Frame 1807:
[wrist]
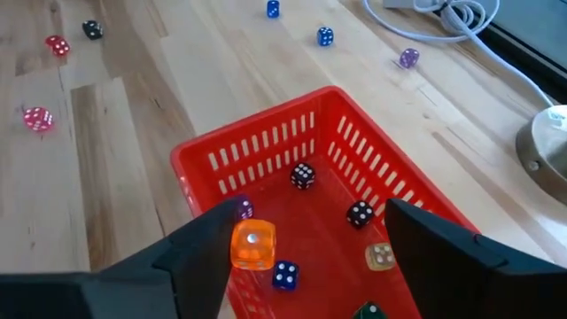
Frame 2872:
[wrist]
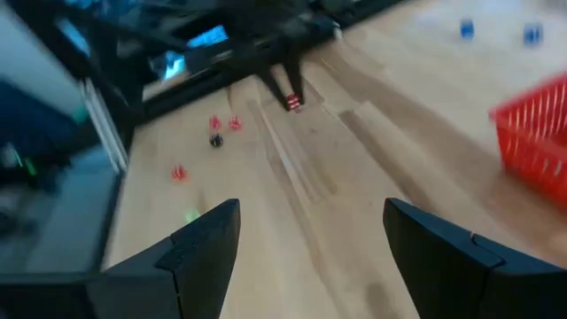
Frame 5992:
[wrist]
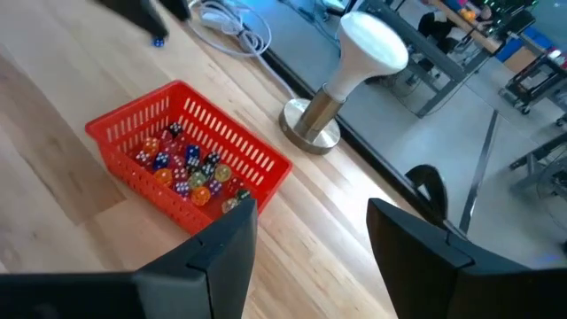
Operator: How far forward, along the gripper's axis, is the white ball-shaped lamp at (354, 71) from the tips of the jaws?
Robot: I'd say 266 mm.
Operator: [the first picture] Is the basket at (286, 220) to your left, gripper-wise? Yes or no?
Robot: yes
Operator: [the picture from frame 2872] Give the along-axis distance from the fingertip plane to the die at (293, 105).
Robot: Around 229 mm to go.
